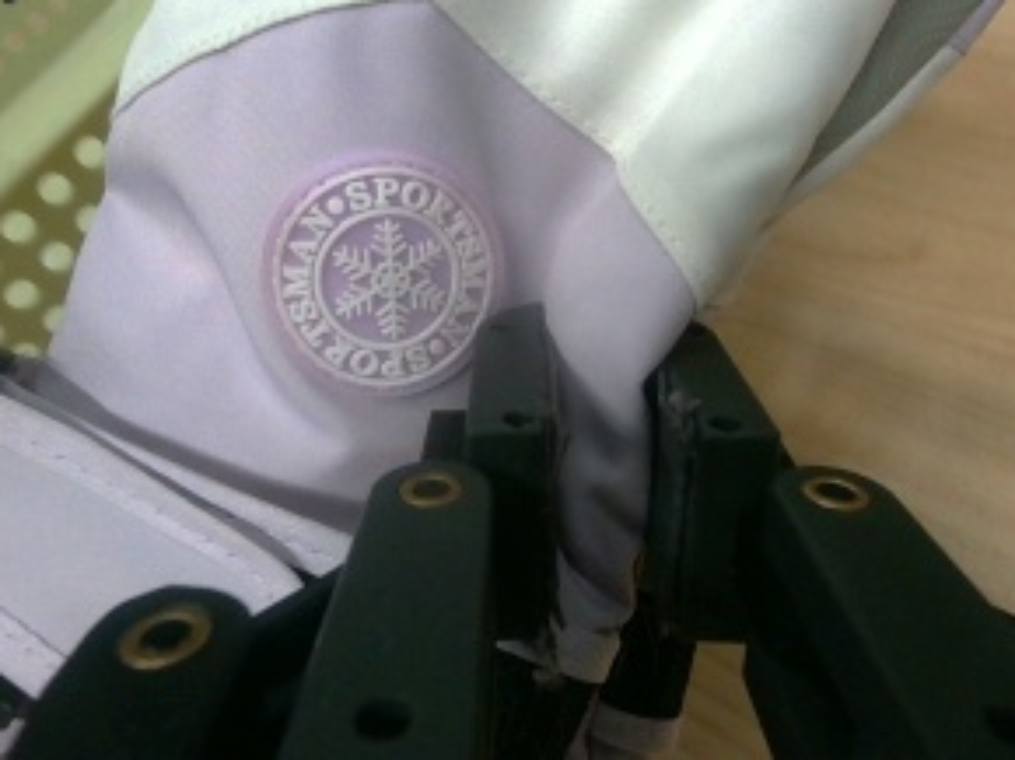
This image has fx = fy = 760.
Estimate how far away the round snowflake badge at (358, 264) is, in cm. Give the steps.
Physical size: about 2.7 cm
Endpoints: (274, 225), (480, 322)
Size in pixels = sqrt((480 - 274)^2 + (322 - 225)^2) = 228 px
Depth = focal length * physical size / size in pixels = 760 * 2.7 / 228 = 9.0 cm
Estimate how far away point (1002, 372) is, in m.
0.194
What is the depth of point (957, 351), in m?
0.200
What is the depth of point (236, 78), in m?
0.085
